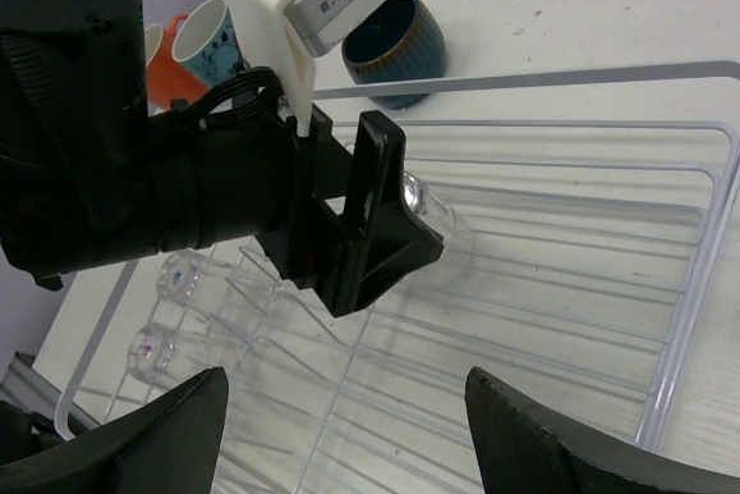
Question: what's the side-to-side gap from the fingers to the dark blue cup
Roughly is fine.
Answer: From here, 4 cm to the right.

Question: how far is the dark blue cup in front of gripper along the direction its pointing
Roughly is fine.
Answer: That'd be 34 cm.

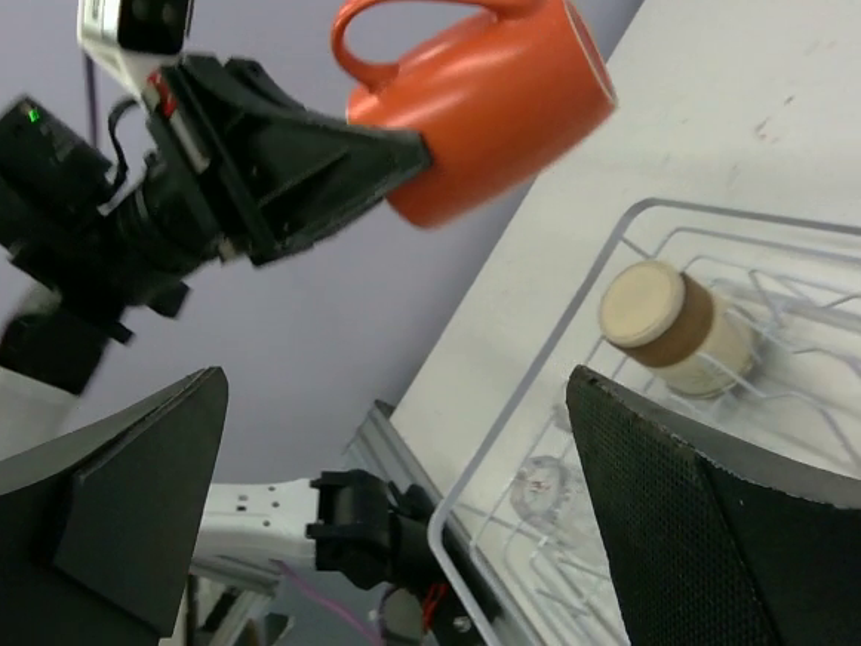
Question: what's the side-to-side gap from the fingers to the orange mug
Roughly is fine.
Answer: From here, 5 cm to the right.

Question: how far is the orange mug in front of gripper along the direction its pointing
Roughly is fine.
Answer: That'd be 14 cm.

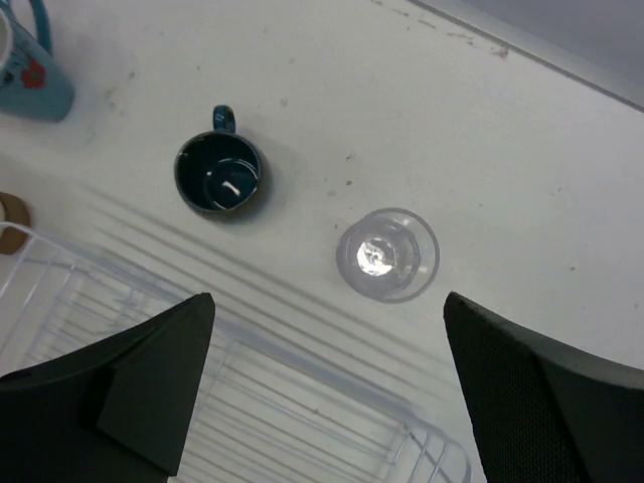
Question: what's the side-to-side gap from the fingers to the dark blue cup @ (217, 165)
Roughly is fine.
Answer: From here, 11 cm to the left.

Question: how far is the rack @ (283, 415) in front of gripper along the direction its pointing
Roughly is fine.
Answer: That'd be 4 cm.

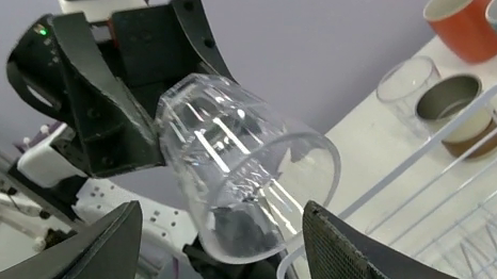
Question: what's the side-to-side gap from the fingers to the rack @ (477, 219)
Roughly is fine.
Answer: From here, 28 cm to the right.

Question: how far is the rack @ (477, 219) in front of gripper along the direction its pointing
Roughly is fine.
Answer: That'd be 15 cm.

